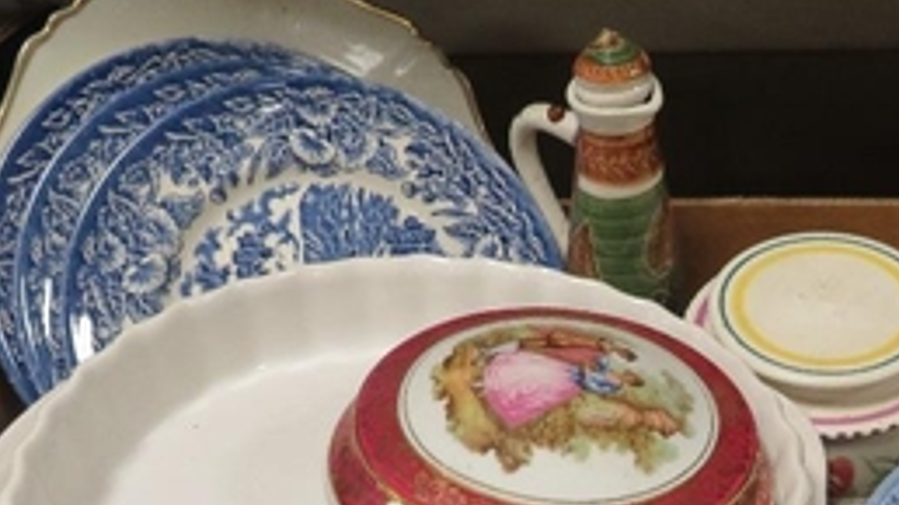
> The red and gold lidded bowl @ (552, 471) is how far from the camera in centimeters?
54.4 cm
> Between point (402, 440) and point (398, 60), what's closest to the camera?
Point (402, 440)
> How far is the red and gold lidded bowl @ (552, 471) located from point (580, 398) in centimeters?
3.1 cm
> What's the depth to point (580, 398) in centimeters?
56.2 cm
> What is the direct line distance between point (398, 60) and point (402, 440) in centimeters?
28.5 cm
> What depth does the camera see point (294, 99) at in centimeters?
71.2 cm
